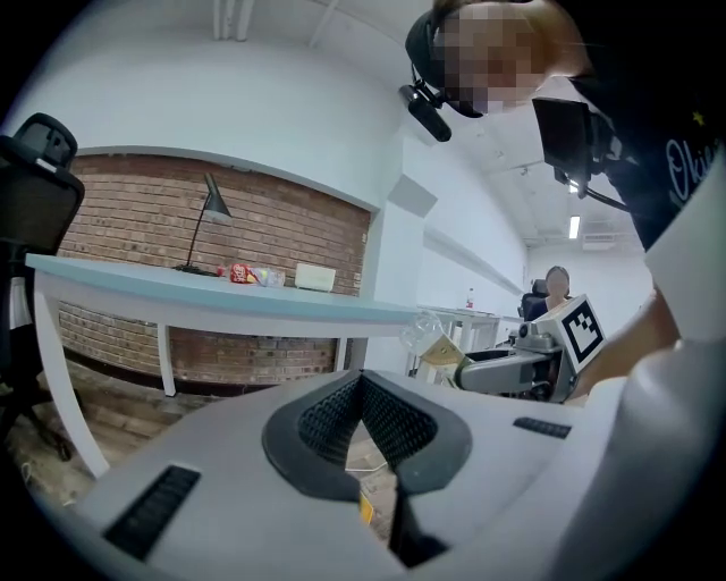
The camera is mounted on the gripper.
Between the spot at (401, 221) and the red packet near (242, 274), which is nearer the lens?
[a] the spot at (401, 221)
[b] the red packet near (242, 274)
b
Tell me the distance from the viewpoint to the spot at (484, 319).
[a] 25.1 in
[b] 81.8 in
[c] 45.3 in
c
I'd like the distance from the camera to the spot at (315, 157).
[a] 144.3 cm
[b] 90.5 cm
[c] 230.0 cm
b
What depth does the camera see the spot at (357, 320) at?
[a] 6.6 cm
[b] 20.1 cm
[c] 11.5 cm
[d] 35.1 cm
d
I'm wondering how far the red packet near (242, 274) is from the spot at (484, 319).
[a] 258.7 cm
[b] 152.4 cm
b
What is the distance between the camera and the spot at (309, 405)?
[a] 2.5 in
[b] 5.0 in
a
